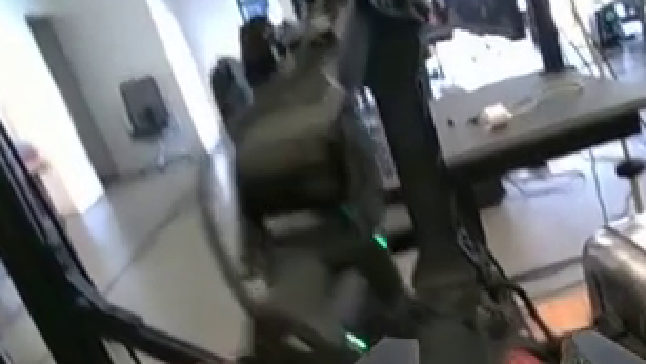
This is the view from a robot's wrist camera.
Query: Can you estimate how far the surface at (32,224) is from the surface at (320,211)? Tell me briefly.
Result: Around 0.350 meters.
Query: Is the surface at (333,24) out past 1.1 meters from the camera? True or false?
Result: False
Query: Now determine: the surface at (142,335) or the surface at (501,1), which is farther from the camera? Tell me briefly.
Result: Farther: the surface at (501,1)
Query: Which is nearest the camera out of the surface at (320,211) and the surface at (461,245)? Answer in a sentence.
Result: The surface at (320,211) is closest.
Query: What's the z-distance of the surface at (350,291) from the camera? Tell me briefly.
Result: Roughly 0.365 meters from the viewpoint.
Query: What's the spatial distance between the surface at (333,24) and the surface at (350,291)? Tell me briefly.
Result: About 0.196 meters, straight-line.
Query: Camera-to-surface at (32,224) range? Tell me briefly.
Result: Looks like 0.623 meters.
